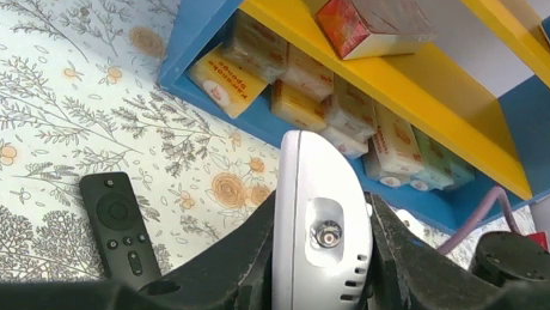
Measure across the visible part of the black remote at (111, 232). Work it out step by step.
Real size ≈ 3.7 cm
Edge pixels: (94, 238), (142, 223)
Apparent size = √((142 − 94)² + (238 − 223)²) = 50 px
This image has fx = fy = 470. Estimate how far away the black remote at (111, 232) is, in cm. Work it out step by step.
Depth = focal length × real size ÷ apparent size = 470 × 3.7 ÷ 50 = 34.8 cm
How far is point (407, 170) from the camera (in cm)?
63.0
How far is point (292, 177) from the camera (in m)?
0.091
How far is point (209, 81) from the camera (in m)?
0.484
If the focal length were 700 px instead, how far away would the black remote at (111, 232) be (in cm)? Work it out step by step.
Depth = focal length × real size ÷ apparent size = 700 × 3.7 ÷ 50 = 51.8 cm
